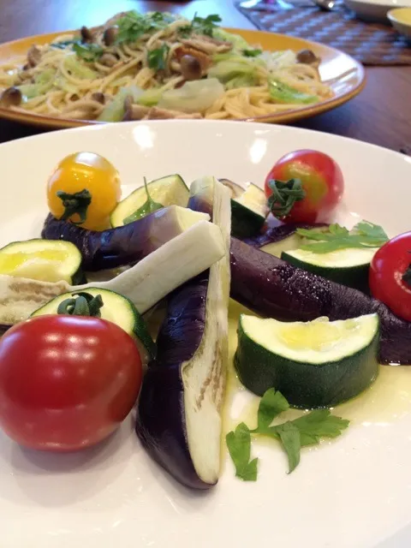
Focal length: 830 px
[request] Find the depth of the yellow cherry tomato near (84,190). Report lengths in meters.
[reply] 0.295
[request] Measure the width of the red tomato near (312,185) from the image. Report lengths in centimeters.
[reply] 3.0
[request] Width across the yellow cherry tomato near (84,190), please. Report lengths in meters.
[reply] 0.027
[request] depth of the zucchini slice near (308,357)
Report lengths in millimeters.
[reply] 244
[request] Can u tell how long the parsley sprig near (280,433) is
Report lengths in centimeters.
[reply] 3.5
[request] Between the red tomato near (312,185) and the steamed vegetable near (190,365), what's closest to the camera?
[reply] steamed vegetable
